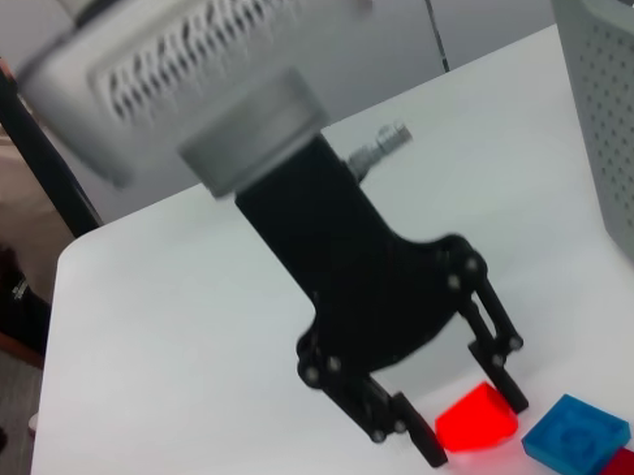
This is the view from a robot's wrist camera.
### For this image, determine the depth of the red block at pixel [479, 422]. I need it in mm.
351 millimetres

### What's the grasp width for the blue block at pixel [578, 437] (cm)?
3.3 centimetres

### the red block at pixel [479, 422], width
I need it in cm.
2.4 centimetres

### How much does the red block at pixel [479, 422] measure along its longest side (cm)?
3.5 centimetres

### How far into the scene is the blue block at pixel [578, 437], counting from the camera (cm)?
33.6 centimetres

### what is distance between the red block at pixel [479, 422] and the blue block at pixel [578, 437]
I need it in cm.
4.2 centimetres

